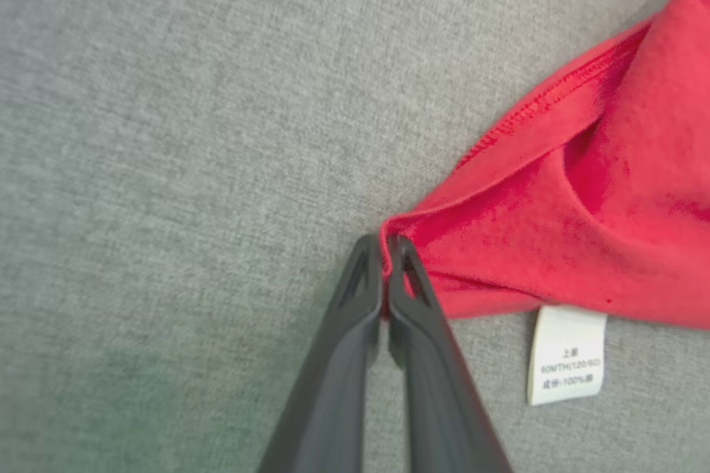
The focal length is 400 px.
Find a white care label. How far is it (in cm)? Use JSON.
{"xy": [567, 355], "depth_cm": 12.2}
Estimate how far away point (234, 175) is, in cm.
9.6
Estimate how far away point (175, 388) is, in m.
0.087
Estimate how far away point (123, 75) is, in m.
0.090
